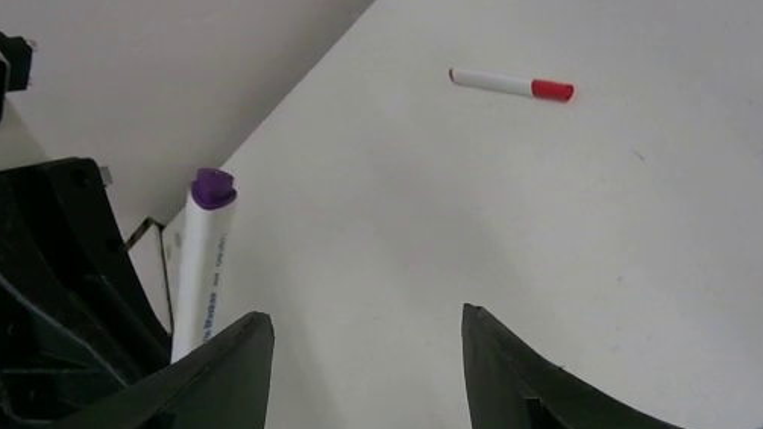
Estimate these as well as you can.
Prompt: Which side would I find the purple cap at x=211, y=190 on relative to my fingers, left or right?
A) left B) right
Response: A

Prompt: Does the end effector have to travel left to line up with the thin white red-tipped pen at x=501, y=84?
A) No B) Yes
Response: A

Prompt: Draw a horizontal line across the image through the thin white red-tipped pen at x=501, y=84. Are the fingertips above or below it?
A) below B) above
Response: A

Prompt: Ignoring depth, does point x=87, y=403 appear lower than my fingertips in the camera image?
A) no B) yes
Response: B

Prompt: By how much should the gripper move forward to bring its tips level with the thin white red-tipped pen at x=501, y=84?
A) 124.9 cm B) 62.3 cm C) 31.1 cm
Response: C

